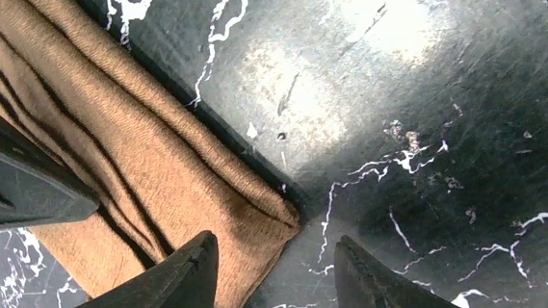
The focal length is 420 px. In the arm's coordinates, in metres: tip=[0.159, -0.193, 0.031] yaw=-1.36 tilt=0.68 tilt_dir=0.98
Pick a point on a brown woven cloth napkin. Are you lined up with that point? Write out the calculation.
Brown woven cloth napkin: pixel (20, 47)
Spot straight below the gripper: (295, 221)
Error right in the picture ≈ -0.147 m
Error up in the picture ≈ 0.060 m
Picture right, in the arm's axes = (cos(yaw), sin(yaw)) = (cos(-1.36), sin(-1.36)) = (0.209, -0.978)
Picture up, in the arm's axes = (-sin(yaw), cos(yaw)) = (0.978, 0.209)
Move = error right × picture right + error up × picture up = -0.147 × (0.209, -0.978) + 0.060 × (0.978, 0.209) = (0.028, 0.156) m
New position = tip + move = (0.159, -0.193) + (0.028, 0.156) = (0.187, -0.037) m
Distance to move = √(0.028² + 0.156²) = 0.158 m
Lined up (within 0.02 m)? 0.158 ≥ 0.02, so no
